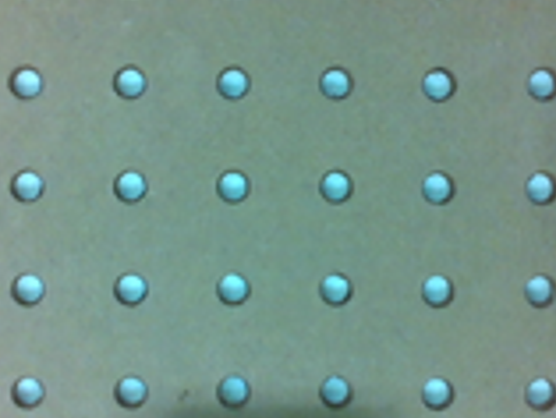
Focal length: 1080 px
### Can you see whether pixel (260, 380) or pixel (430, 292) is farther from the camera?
pixel (260, 380)

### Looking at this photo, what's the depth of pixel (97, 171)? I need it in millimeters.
261

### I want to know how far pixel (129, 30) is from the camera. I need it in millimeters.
261

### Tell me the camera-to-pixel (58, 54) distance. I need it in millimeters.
261

